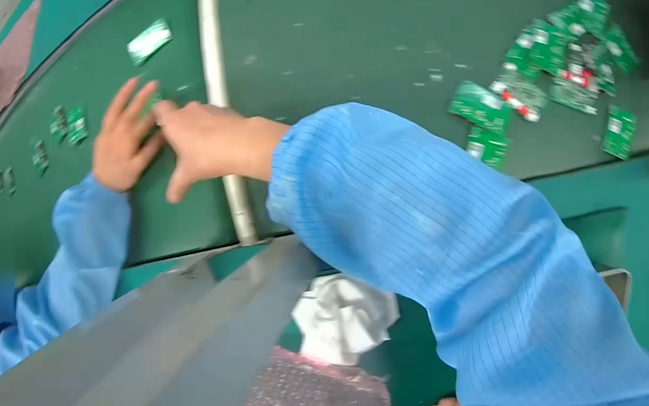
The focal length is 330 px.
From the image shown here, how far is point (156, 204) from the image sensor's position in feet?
1.266

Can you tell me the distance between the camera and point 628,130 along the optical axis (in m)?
0.252

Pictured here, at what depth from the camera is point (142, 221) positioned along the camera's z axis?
0.384 m

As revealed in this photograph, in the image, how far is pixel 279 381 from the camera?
1.265ft

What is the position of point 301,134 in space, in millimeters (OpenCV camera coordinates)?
(-15, -43, 202)

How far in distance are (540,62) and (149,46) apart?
0.477m

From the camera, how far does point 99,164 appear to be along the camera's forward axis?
344 mm

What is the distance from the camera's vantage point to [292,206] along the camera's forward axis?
0.693 feet

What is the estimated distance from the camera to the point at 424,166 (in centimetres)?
18.7

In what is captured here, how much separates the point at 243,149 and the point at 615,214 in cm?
40.6

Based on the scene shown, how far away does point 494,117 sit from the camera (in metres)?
0.289

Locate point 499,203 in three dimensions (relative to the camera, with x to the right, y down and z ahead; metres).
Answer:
(0.100, 0.000, 0.169)

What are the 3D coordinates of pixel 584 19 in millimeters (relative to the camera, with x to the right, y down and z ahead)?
(293, -225, 245)

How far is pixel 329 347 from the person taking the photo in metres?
0.313
